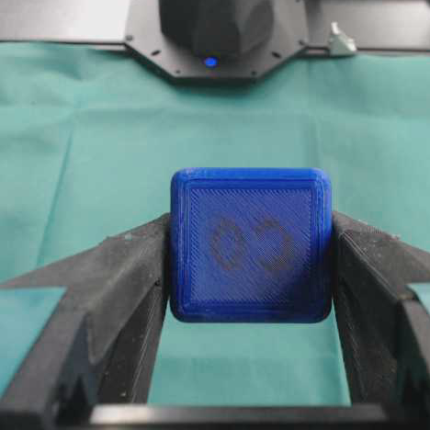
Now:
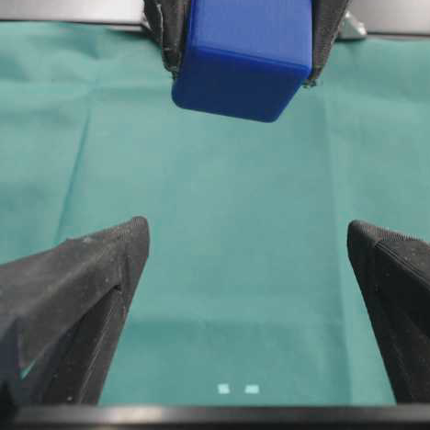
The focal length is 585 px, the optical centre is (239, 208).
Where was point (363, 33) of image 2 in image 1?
[353, 49]
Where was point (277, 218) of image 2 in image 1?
hidden
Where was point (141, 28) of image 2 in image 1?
[124, 48]
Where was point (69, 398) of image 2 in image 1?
on the gripper
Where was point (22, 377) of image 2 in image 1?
on the gripper
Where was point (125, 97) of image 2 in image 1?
[108, 120]
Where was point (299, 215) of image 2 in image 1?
hidden
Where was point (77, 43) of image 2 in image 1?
[59, 64]
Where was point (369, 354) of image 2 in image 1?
hidden
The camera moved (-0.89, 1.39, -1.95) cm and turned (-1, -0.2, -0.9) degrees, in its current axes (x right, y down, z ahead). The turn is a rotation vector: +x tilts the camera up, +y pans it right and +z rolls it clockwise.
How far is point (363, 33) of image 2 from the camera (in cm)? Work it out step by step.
In image 1: (353, 49)
Lens distortion: small
With the camera's turn undone = (353, 49) rotated by (1, 0.2, 0.9) degrees = (358, 40)
Shift in y = 40 − 33 = 7 px, too small to triangulate
Depth ≈ 64.3 cm
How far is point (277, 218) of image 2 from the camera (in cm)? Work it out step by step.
In image 1: hidden, so can't triangulate
Depth ≈ 51.0 cm
